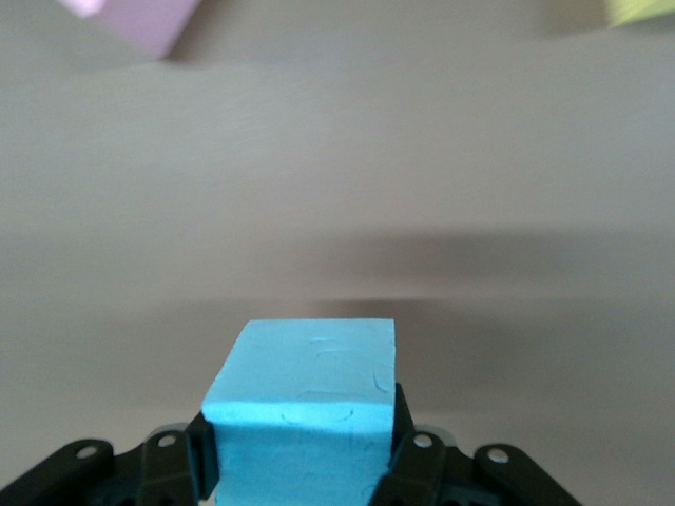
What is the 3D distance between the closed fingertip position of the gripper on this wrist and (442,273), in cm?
13.1

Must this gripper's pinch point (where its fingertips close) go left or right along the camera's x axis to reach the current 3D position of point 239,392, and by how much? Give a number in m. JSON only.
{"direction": "left", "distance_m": 0.020}

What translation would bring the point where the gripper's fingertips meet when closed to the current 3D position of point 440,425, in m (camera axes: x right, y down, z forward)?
(0.080, 0.058, 0.116)

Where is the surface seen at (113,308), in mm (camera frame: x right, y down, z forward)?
(-159, 38, 284)

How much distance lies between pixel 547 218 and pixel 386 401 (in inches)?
7.30

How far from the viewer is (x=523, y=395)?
0.887ft

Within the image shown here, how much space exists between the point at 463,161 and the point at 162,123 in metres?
0.19

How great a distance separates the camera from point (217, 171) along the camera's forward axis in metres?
0.26

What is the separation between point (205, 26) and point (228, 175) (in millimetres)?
89

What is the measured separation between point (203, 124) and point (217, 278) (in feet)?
0.33

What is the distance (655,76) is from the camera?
0.23m

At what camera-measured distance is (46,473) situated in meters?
0.10

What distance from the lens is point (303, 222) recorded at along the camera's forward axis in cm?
26.3

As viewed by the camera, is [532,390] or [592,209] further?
[532,390]

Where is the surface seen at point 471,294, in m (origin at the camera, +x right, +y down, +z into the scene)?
(0.084, 0.026, 0.260)

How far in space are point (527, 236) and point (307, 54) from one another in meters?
0.17

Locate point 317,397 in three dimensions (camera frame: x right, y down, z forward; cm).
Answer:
(-0.6, 4.2, 11.9)

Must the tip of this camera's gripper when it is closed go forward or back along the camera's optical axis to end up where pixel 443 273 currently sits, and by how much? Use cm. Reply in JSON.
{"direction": "forward", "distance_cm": 9.6}

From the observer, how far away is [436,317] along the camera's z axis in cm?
26.5

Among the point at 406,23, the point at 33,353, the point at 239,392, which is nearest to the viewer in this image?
the point at 239,392

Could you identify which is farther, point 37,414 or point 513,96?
point 37,414

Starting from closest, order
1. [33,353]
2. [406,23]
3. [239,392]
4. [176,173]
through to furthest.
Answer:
1. [239,392]
2. [406,23]
3. [176,173]
4. [33,353]

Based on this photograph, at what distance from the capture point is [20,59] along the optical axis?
0.843 feet

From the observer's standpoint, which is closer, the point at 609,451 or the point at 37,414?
the point at 609,451

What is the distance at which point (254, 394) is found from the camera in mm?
123

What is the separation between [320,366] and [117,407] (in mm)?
238

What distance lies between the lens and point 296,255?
26.7 centimetres
